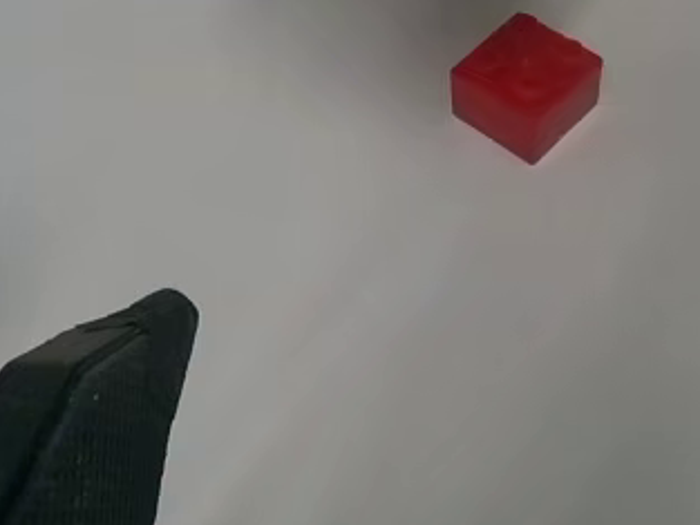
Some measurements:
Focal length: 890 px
How far is the block near column 526, row 83 from where the picture was taken? Give it in millimetres. Digits only. Answer: 248
For my lab report, what is the width of the block near column 526, row 83? Give it in millimetres. Digits only. Answer: 37
